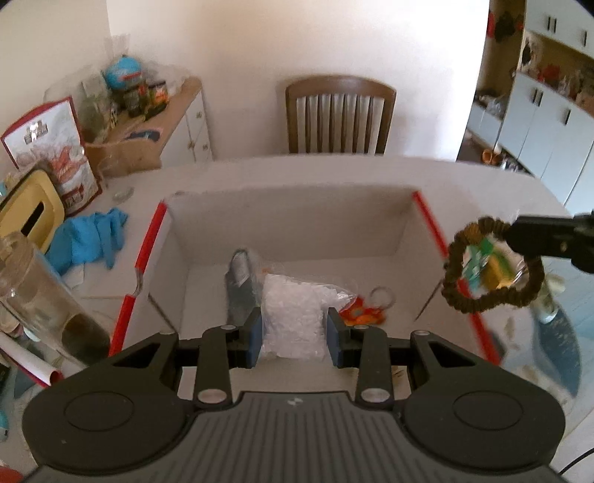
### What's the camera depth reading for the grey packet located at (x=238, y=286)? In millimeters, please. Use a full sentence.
In this image, the depth of the grey packet located at (x=238, y=286) is roughly 255 mm.

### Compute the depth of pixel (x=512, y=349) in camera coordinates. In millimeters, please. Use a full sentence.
The scene depth at pixel (x=512, y=349) is 246 mm.

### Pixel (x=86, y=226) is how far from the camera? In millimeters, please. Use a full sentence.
Pixel (x=86, y=226) appears at a camera distance of 328 mm.

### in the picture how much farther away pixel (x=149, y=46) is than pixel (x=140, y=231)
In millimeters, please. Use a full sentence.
The camera's distance to pixel (x=149, y=46) is greater than its distance to pixel (x=140, y=231) by 353 mm.

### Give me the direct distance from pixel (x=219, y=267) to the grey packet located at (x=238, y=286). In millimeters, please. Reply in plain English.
Straight-line distance, pixel (x=219, y=267) to the grey packet located at (x=238, y=286): 91 mm.

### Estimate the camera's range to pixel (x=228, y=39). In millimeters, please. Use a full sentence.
Pixel (x=228, y=39) is at a depth of 793 mm.

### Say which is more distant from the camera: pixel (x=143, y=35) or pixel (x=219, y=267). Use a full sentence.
Between pixel (x=143, y=35) and pixel (x=219, y=267), the greater distance from the camera belongs to pixel (x=143, y=35).

